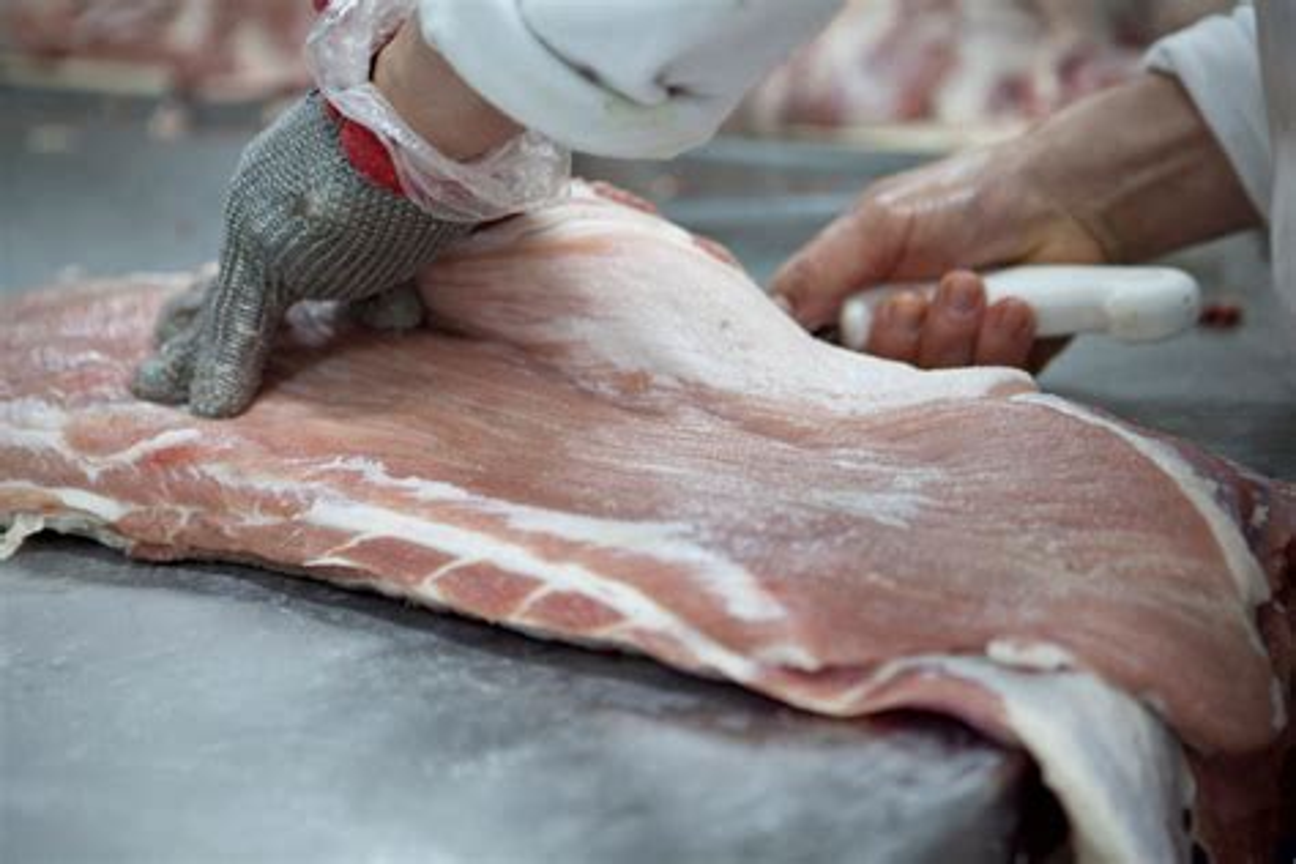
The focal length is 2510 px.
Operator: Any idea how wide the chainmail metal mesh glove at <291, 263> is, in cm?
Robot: 11.7 cm
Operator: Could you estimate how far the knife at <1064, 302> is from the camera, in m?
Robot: 1.093 m
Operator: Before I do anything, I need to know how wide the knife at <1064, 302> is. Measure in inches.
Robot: 1.2 in
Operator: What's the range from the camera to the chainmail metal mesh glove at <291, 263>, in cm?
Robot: 96.7 cm
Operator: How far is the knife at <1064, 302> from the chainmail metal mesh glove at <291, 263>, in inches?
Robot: 13.5 in
